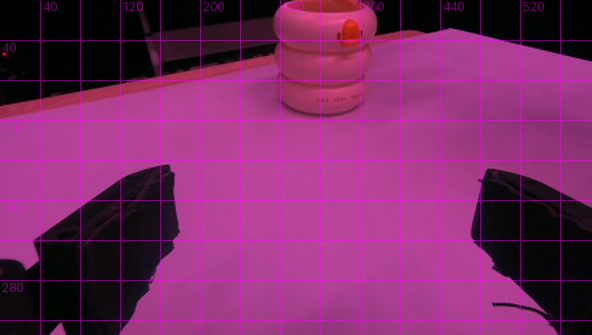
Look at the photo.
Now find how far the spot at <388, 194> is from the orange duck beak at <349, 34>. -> 14.5 centimeters
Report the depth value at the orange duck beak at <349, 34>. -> 26.6 centimeters
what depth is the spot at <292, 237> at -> 19.2 centimeters
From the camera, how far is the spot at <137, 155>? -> 26.3 centimeters
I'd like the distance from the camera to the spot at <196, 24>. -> 160.1 centimeters
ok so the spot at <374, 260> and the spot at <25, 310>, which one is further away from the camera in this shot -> The spot at <374, 260>
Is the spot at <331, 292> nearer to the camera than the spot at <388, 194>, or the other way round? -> The spot at <331, 292>
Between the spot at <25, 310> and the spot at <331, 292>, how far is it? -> 13.8 centimeters
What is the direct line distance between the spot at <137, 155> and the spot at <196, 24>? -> 158.3 centimeters
